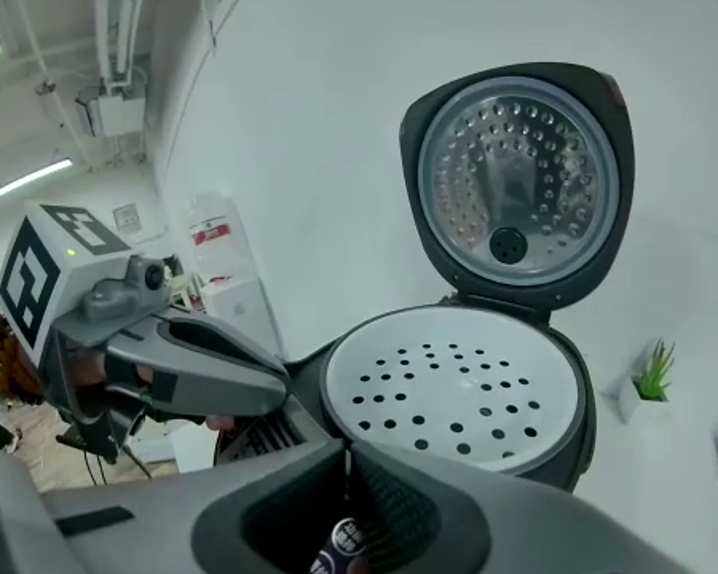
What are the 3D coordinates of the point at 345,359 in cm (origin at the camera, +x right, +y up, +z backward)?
(-1.5, -7.9, -25.3)

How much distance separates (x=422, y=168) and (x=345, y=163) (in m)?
0.362

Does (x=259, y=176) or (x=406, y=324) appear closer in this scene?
(x=406, y=324)

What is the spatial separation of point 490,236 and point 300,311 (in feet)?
2.904

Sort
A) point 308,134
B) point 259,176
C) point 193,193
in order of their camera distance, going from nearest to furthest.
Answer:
point 308,134, point 259,176, point 193,193

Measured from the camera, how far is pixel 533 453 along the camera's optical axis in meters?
0.113

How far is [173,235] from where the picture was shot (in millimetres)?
3559

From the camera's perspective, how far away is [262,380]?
126 mm

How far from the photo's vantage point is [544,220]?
9.06 inches

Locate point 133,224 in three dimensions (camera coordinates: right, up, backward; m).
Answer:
(-4.155, 1.332, -3.461)

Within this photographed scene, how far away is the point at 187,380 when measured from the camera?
0.319 feet

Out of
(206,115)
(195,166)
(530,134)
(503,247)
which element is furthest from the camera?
(195,166)

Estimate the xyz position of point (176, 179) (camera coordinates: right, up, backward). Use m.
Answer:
(-1.922, 1.221, -2.135)

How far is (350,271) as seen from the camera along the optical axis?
728 mm

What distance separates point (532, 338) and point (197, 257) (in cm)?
136.7

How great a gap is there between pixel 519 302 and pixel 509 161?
165 mm

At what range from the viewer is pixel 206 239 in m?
1.100

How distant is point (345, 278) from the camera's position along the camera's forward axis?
0.753 m

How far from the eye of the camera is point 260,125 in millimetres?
805

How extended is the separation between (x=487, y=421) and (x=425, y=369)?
94 millimetres

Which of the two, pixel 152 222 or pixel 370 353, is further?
pixel 152 222

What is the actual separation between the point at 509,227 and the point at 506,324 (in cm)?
11.6
